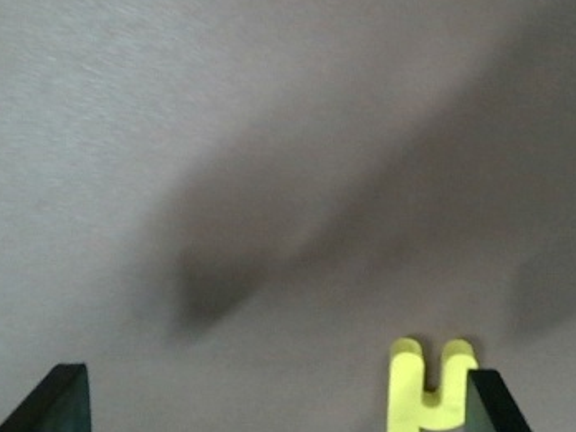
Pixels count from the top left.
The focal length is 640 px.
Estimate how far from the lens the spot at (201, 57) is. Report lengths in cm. 15.8 cm
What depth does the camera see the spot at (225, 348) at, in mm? 188 mm
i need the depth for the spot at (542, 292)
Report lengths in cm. 17.1 cm
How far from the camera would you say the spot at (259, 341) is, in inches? 7.3 in
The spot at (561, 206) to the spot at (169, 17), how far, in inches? 4.3 in
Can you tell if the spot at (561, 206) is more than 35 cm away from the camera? no
